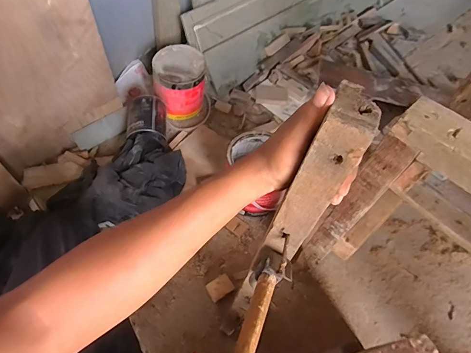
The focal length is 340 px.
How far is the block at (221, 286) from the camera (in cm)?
74.8
